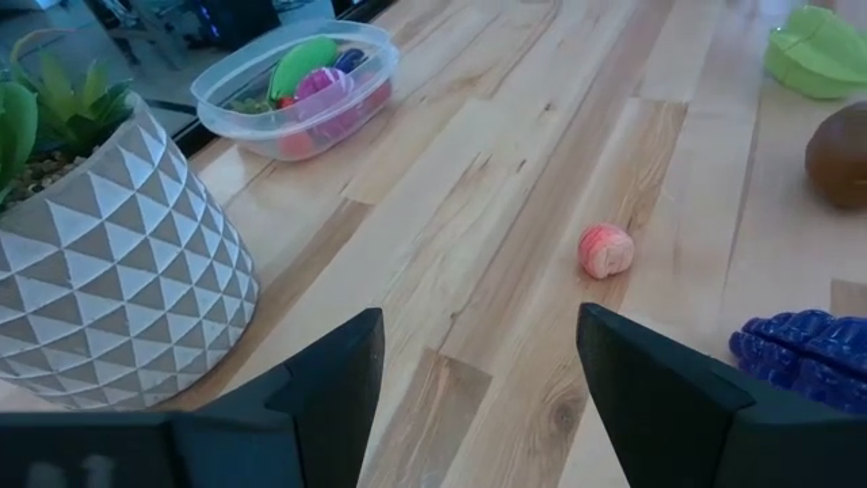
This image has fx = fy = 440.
Suppose the image were accidentally flipped horizontally. Would the small pink toy fruit at 606,246 then show up to the left or right of the brown fruit at 837,143?
1. right
2. left
1
Hit the brown fruit at 837,143 from its left side, as seen in the image: would it move toward the picture's middle?
1. yes
2. no
2
Should a hand pushing the small pink toy fruit at 606,246 toward the gripper rest on its right side, camera's view?
1. yes
2. no
1
